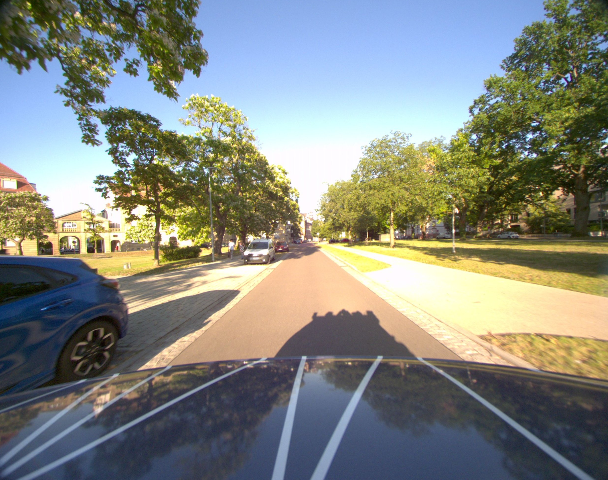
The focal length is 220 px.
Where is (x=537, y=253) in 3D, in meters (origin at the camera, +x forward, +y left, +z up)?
(13.29, -13.86, -0.78)

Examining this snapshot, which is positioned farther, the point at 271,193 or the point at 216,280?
the point at 271,193

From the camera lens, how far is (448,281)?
756cm

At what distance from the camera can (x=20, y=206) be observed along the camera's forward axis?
40696 millimetres

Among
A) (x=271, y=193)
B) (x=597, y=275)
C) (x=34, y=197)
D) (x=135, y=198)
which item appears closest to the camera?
(x=597, y=275)

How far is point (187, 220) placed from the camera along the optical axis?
82.1ft

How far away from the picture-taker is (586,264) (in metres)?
8.27

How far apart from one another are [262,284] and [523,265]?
33.7 feet

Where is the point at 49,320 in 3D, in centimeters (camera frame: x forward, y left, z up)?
(228, 260, -82)

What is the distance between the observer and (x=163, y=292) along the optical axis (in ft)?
25.1

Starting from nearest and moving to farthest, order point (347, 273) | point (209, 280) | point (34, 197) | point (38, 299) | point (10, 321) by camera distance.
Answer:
1. point (10, 321)
2. point (38, 299)
3. point (209, 280)
4. point (347, 273)
5. point (34, 197)

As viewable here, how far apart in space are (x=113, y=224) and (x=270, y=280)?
3177 inches

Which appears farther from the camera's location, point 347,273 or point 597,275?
point 347,273

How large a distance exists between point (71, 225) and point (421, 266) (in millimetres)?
81324

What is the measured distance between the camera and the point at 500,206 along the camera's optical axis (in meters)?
40.5

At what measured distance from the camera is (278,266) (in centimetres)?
1508

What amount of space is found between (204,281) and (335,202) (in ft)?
107

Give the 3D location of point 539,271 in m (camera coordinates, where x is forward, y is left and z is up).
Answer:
(7.63, -8.02, -1.07)

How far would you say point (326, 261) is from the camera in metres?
16.6

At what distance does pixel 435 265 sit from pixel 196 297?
10.8m

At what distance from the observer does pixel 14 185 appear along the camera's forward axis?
49.3 m

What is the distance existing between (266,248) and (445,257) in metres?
11.5

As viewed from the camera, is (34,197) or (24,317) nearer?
(24,317)
